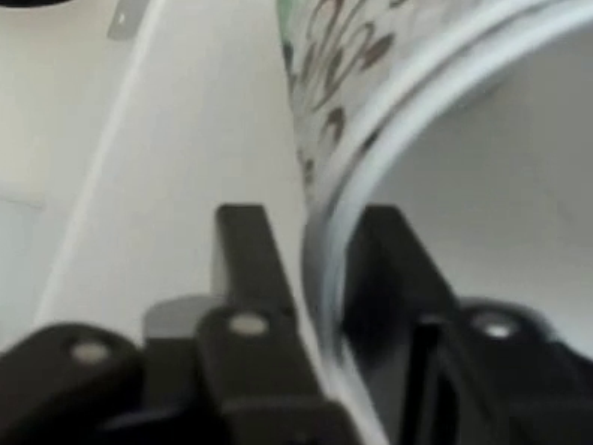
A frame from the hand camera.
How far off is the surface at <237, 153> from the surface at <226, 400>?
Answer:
I'd say 0.18 meters.
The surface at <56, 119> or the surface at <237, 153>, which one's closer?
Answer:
the surface at <237, 153>
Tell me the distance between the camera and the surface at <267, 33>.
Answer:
Estimated at 0.27 meters.
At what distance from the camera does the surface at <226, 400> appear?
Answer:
Roughly 0.11 meters from the viewpoint.
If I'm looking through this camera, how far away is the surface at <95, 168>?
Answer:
That's 0.28 meters.
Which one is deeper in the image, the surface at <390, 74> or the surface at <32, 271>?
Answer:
The surface at <32, 271> is further.
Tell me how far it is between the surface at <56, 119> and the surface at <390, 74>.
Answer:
That's roughly 0.29 meters.
